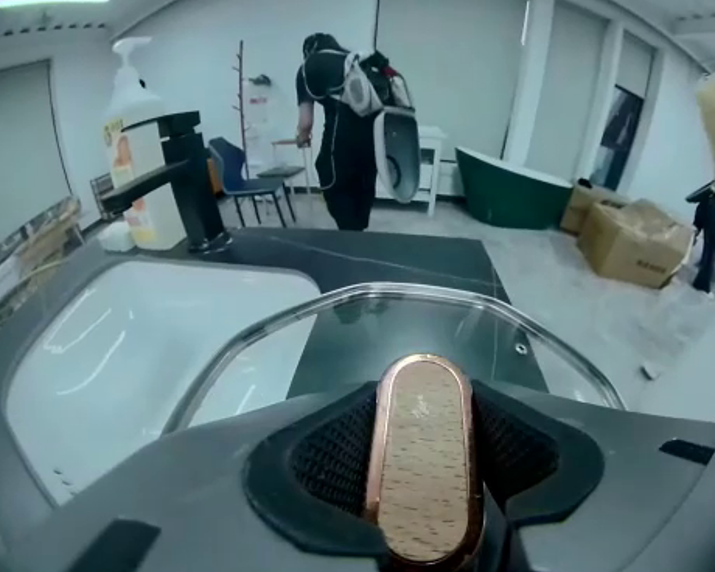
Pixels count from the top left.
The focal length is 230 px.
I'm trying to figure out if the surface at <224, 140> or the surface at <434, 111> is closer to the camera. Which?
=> surface at <224, 140>
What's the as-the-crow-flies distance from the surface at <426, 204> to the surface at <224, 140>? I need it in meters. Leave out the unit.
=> 2.02
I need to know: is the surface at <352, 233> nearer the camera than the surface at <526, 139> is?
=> Yes
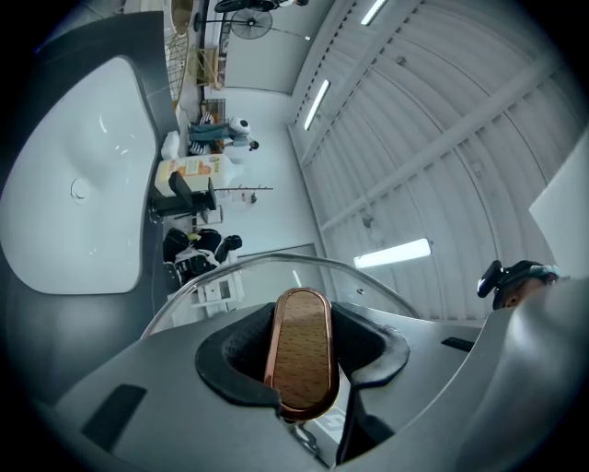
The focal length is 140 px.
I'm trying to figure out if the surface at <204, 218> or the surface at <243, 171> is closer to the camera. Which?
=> surface at <204, 218>
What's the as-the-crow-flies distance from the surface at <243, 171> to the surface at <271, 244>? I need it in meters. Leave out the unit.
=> 1.86
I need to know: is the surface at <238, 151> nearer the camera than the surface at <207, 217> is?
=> No
